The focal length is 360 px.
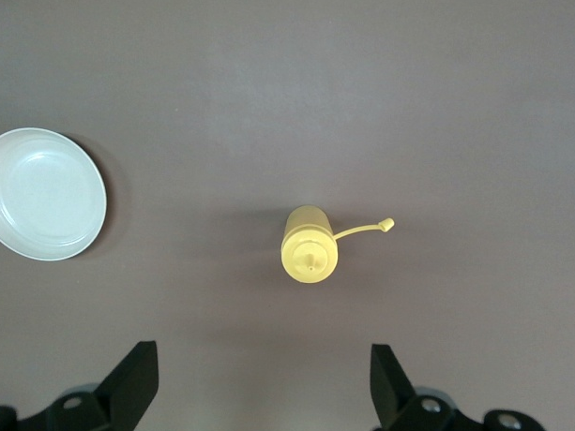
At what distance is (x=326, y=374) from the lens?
1.960ft

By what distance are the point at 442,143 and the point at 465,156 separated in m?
0.039

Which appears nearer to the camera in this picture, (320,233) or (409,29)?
(320,233)

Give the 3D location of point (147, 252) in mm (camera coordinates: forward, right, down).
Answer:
(572, -220, 59)

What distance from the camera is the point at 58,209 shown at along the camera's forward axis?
56.0 cm

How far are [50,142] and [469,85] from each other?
61.2 cm

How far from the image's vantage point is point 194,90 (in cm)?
52.5

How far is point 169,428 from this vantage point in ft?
2.065

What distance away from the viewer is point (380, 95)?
1.690ft

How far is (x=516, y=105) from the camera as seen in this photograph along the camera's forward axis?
20.03 inches

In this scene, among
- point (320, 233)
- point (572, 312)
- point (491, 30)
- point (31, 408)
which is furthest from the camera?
point (31, 408)

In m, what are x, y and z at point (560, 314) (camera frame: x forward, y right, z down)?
(0.562, 0.432, 0.157)

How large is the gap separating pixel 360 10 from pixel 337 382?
1.872 feet

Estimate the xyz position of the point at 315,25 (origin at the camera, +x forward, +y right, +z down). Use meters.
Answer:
(0.503, 0.039, -0.263)

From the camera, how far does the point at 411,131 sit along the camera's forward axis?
20.55 inches

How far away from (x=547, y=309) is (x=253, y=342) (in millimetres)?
471

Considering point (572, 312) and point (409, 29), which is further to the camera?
point (572, 312)

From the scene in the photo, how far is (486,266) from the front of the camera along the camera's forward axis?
1.815 ft

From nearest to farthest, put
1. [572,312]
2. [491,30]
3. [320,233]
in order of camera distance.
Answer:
1. [320,233]
2. [491,30]
3. [572,312]

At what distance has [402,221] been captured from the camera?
0.546 meters

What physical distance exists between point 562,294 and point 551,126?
0.261 m

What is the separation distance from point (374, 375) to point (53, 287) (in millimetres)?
617
